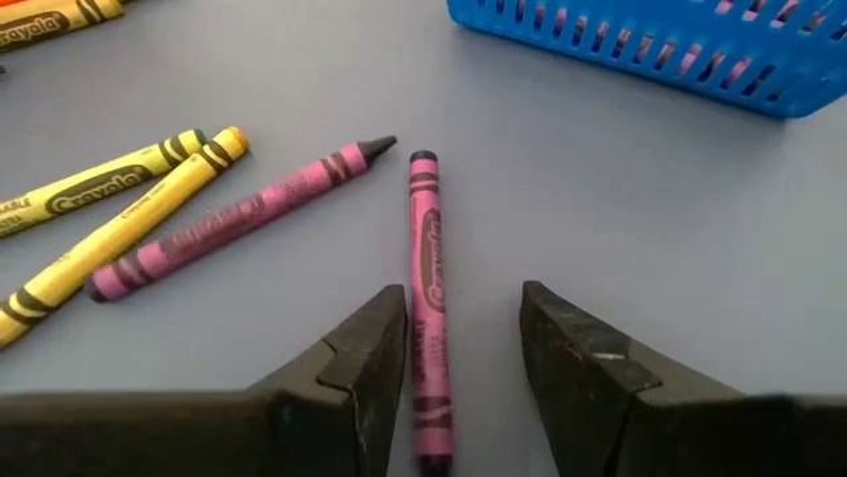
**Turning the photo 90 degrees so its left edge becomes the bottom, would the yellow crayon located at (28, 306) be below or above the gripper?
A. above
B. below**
B

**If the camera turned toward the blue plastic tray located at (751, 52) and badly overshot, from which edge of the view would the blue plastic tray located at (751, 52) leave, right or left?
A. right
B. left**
B

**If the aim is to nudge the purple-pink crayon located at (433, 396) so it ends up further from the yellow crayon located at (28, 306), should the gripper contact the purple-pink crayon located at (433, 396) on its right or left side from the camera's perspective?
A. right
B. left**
B

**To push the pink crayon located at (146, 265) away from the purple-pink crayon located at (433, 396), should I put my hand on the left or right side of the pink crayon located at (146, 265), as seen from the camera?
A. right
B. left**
A

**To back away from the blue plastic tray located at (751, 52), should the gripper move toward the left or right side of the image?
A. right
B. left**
B

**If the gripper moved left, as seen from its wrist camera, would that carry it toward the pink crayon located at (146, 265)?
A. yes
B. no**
A

